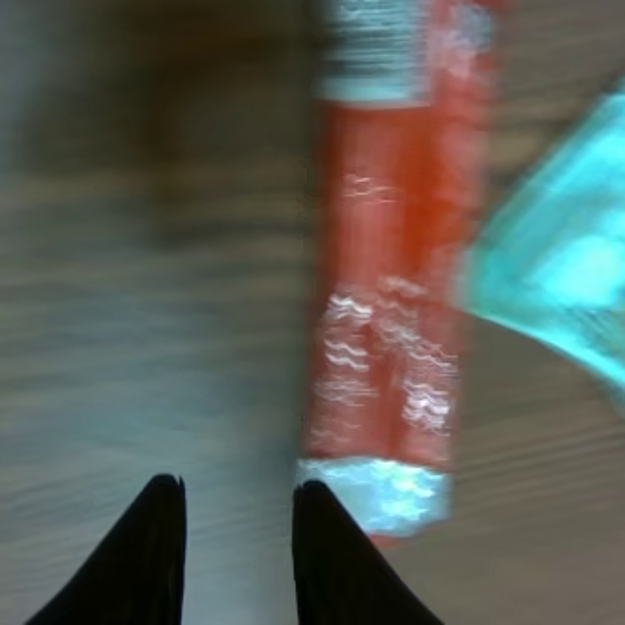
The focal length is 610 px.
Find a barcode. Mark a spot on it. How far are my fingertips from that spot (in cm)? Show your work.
Where the fingertips would meet: at (244, 508), depth ≈ 9.5 cm
Barcode: at (386, 10), depth ≈ 10.7 cm
Forward = object depth - fingertip depth = 10.7 - 9.5 = 1.2 cm
Right of the fingertips ≈ 2.5 cm
Down from the fingertips ≈ -8.4 cm
Straight-line distance = √(forward² + right² + down²) = √(1.2² + 2.5² + (-8.4)²) = 8.8 cm
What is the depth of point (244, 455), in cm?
15.0
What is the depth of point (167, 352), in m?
0.133
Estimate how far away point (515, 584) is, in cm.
18.6
